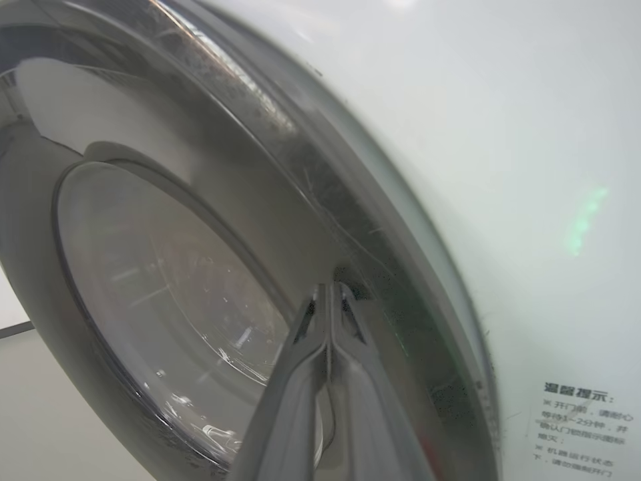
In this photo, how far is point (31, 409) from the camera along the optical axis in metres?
0.996

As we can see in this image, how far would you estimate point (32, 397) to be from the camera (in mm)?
1050

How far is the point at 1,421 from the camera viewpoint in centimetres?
96.8

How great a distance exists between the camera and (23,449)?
0.860 metres

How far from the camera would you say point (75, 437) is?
876mm

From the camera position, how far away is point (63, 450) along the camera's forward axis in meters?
0.835

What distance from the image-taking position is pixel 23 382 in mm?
1106
